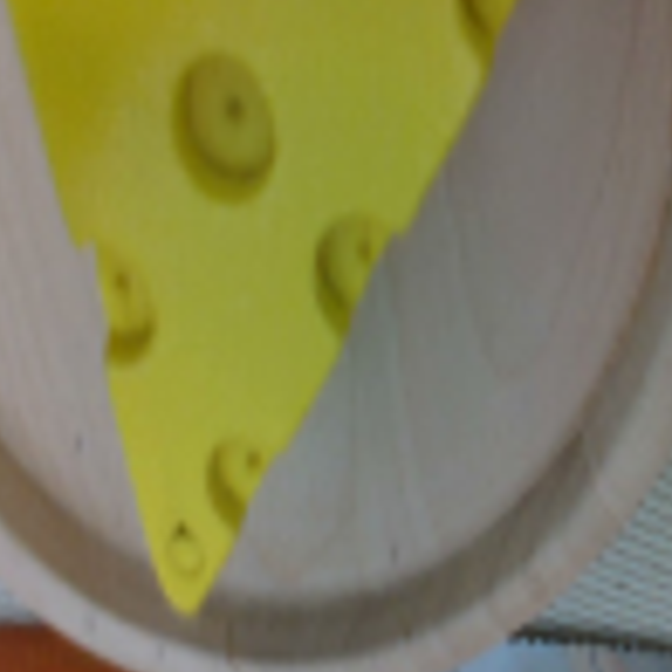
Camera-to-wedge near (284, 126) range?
Roughly 7.4 cm.
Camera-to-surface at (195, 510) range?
Roughly 9.1 cm.
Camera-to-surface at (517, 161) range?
Roughly 10.7 cm.
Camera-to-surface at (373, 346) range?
Roughly 11.7 cm.
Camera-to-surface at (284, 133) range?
Roughly 7.4 cm.
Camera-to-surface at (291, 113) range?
Roughly 7.4 cm.
